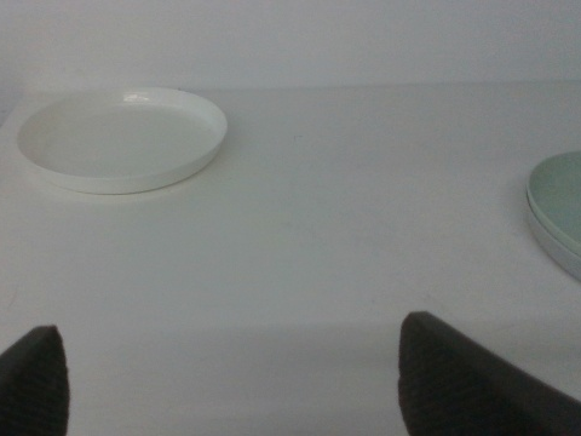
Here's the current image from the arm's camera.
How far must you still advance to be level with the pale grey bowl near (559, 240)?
around 21 cm
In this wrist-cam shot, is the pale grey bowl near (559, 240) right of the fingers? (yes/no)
yes
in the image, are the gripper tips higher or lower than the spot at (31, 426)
higher
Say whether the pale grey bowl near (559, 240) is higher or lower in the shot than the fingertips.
higher
